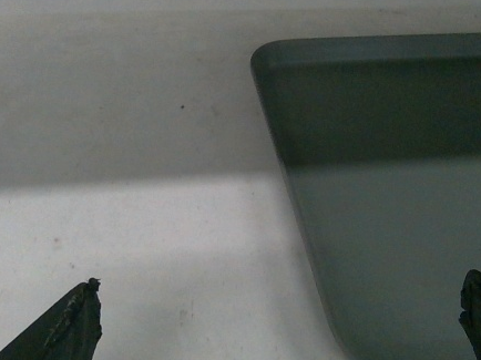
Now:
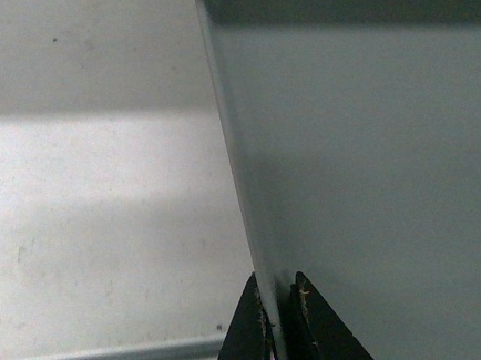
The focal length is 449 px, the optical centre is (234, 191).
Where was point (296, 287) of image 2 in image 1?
on the gripper
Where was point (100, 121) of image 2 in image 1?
[237, 183]
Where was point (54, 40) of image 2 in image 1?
[182, 107]
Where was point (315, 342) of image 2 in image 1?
on the gripper
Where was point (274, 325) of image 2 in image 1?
on the gripper
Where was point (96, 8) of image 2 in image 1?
[216, 76]
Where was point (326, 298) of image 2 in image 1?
on the gripper
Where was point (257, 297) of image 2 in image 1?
on the gripper
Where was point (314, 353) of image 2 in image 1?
on the gripper
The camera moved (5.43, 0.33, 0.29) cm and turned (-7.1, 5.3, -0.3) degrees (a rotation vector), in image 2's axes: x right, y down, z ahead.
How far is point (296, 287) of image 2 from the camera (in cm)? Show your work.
Same point in image 1: it moves with the camera, so can't triangulate
Estimated depth ≈ 8.9 cm
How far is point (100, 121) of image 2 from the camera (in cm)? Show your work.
Same point in image 1: (237, 183)
Lens distortion: small
Without the rotation = (237, 183) rotated by (7.1, -5.3, 0.3) degrees = (195, 127)
Disparity in x = 195 − 100 = 95 px
Pixels from centre = 195 − 234 = -39 px
Depth = (focal length × move right − pixels from centre × move ahead) ÷ disparity = (449 × 5.43 − (-39) × 0.29) ÷ 95 = (2438.07 − (-11.31)) ÷ 95 = 2449.38 ÷ 95 = 25.8 cm
